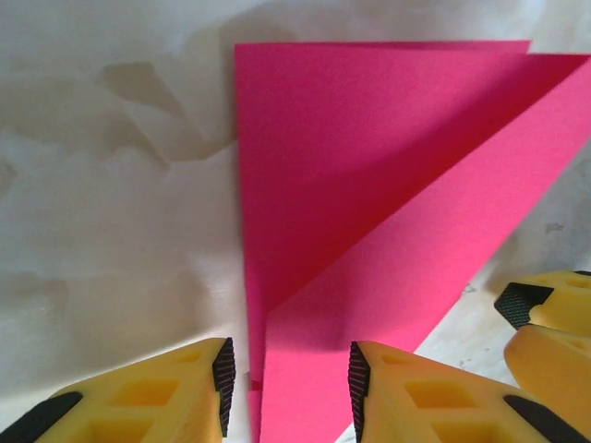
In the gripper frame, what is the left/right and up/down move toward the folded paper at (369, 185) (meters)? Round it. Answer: 0.02 meters right / 0.04 meters up.
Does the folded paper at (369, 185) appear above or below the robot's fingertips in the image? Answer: Above.
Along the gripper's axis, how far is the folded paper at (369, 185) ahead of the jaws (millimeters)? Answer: 25 millimeters.
